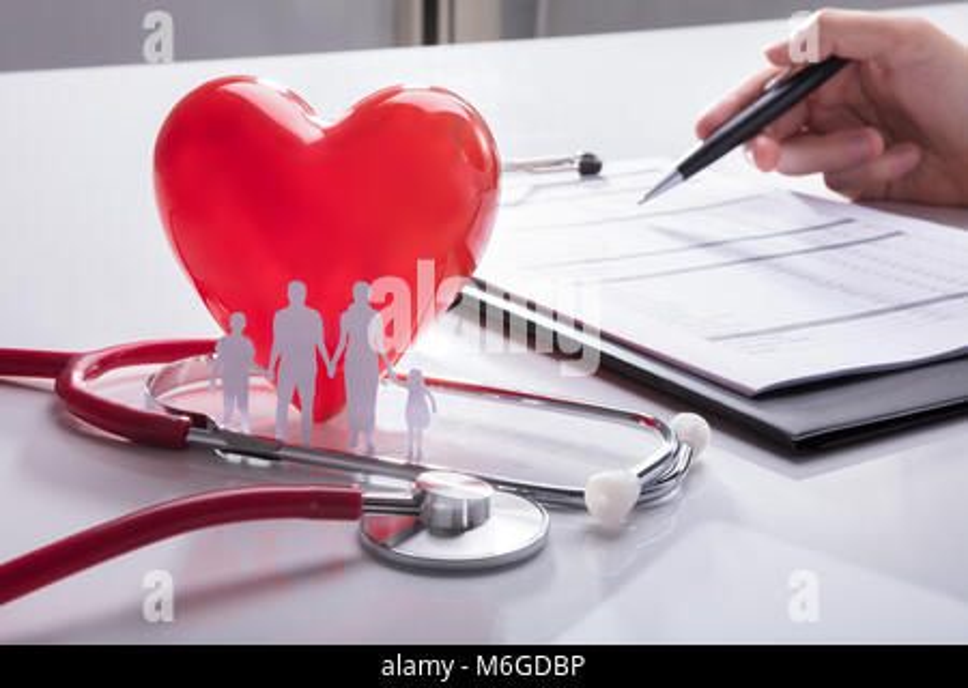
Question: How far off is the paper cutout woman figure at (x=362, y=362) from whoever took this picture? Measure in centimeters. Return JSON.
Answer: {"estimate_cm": 45.7}

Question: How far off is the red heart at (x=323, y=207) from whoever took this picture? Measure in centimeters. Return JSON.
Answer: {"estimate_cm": 46.8}

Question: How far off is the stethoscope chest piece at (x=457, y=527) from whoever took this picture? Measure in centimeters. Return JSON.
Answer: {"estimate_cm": 42.1}

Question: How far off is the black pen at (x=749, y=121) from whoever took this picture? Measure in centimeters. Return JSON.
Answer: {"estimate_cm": 76.5}

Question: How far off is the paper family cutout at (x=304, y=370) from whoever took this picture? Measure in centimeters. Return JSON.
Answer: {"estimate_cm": 45.7}

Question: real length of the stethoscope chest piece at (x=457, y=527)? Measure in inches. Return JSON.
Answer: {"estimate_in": 1.7}

